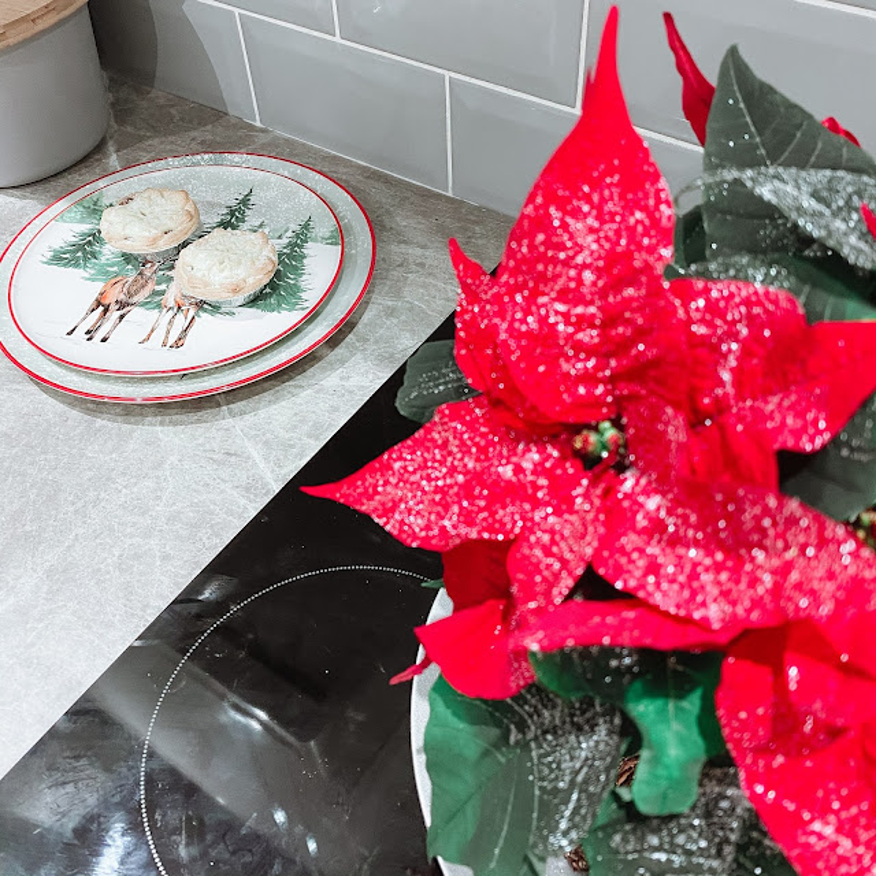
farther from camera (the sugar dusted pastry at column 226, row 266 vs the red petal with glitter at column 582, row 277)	the sugar dusted pastry
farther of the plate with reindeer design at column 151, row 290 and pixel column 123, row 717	the plate with reindeer design at column 151, row 290
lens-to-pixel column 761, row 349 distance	443 mm
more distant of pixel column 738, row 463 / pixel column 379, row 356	pixel column 379, row 356
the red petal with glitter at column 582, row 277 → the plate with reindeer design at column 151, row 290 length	457 mm
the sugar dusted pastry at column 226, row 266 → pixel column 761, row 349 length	450 mm
